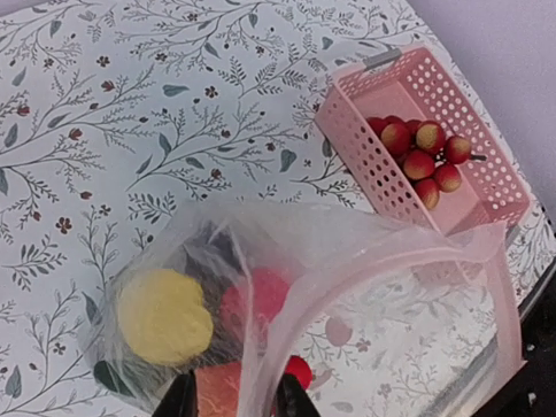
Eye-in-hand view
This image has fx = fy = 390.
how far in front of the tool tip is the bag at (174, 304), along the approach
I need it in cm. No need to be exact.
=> 15 centimeters or so.
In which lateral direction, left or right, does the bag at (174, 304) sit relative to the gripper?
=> My answer: left.
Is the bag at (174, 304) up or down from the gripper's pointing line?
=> It's down in the gripper's frame.
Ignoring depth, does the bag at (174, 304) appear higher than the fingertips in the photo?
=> Yes.
